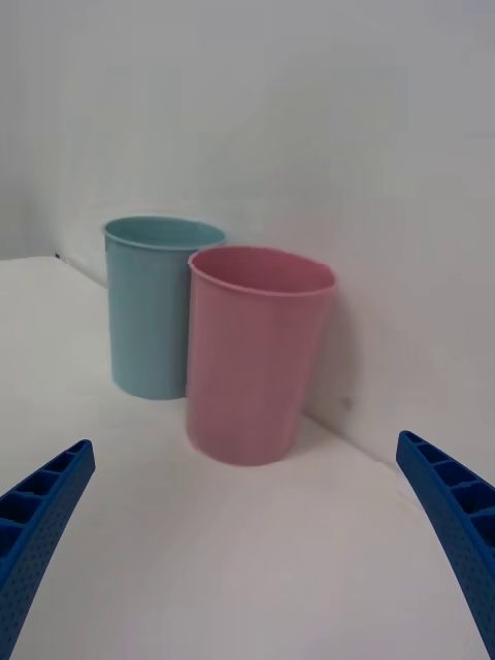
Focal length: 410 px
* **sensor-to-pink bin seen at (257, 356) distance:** 416 millimetres
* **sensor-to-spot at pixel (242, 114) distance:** 521 millimetres
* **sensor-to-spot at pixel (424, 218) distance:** 406 millimetres
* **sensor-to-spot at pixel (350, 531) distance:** 408 millimetres
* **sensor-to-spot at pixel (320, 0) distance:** 419 millimetres
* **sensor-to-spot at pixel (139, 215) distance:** 737 millimetres
